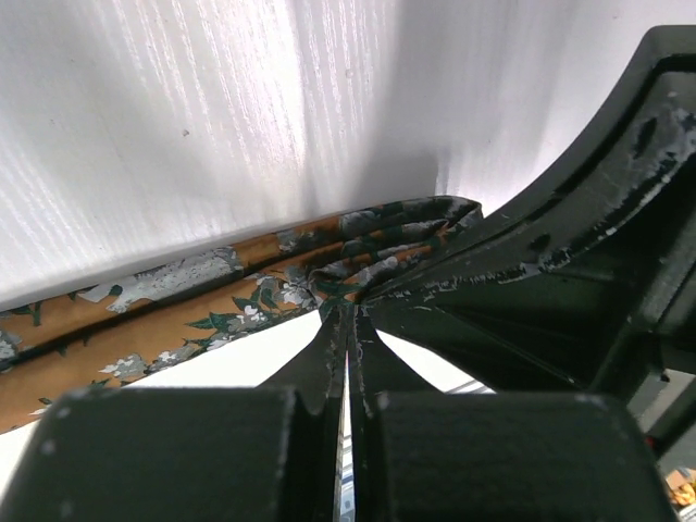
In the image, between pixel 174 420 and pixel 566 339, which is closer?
pixel 174 420

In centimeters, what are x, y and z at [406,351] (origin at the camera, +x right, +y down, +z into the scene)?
(3.3, 5.1, 25.4)

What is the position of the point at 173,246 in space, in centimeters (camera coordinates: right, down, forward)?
(-6.3, -0.8, 14.8)

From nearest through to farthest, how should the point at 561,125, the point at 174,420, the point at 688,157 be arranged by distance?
the point at 174,420 < the point at 688,157 < the point at 561,125

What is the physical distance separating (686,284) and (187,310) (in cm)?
14.6

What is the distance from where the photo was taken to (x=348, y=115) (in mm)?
144

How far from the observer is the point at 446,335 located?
0.456ft

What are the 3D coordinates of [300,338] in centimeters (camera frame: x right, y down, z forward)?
(-2.4, 3.4, 20.0)

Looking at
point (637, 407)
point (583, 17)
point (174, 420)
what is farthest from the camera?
point (583, 17)

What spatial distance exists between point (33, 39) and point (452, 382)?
291 millimetres

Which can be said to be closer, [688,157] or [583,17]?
[688,157]

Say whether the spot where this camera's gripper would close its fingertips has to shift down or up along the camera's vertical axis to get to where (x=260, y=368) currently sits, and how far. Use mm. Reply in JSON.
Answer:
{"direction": "down", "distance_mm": 30}

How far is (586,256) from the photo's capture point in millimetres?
98

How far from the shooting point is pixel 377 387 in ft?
0.26

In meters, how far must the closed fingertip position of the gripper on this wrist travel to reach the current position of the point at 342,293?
0.009

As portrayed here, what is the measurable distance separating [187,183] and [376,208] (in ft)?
0.24

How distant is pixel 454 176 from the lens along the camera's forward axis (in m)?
0.18

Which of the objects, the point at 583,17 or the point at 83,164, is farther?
the point at 583,17

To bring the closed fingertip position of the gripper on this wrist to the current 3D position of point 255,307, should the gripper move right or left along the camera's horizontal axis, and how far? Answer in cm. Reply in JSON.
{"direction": "left", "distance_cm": 3.6}

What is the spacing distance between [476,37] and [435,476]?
0.15 metres

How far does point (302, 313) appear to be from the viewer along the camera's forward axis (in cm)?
17.7

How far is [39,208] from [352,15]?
0.362ft

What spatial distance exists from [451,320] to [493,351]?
1.7cm

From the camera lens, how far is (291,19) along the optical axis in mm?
119

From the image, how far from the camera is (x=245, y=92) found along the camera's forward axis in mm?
127

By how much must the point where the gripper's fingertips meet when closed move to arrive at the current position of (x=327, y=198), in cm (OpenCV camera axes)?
(-0.7, -4.4, 1.3)

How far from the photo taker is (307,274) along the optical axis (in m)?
0.16
